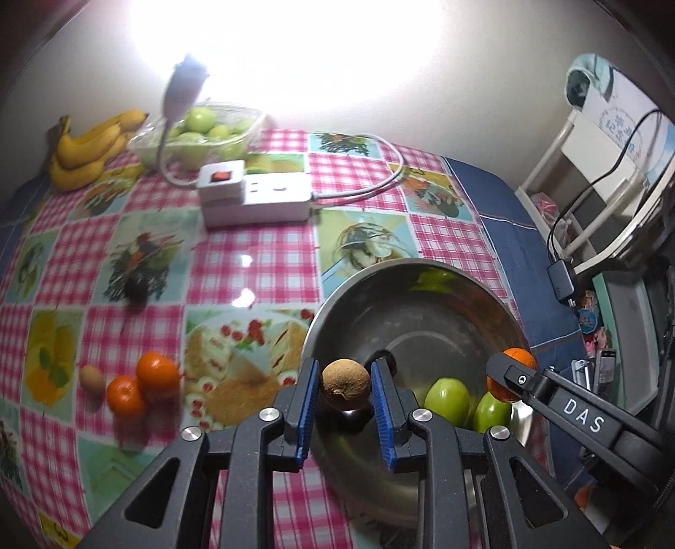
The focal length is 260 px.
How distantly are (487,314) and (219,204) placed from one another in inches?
11.37

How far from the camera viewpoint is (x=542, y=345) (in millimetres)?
263

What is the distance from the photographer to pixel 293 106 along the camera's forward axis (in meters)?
0.332

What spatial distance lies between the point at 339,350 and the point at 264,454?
14.0 centimetres

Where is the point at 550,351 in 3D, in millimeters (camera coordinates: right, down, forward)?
(283, 74, 262)

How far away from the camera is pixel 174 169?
267mm

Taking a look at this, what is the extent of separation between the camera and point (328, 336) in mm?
188

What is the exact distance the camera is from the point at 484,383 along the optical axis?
0.221 meters

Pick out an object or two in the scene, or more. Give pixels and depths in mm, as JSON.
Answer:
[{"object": "kiwi", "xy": [346, 382], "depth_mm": 114}, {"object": "green fruits", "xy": [447, 399], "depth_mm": 171}]

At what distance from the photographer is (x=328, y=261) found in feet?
0.811

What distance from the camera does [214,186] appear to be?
198 millimetres

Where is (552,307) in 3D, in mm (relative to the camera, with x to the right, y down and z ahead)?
(327, 16, 305)

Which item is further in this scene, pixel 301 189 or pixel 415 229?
pixel 415 229

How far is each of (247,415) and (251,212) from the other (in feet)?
0.604

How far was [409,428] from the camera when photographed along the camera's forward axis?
0.076m

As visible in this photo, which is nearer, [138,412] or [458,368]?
[138,412]

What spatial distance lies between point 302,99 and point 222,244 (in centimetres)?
28.8

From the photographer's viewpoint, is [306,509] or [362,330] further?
[362,330]
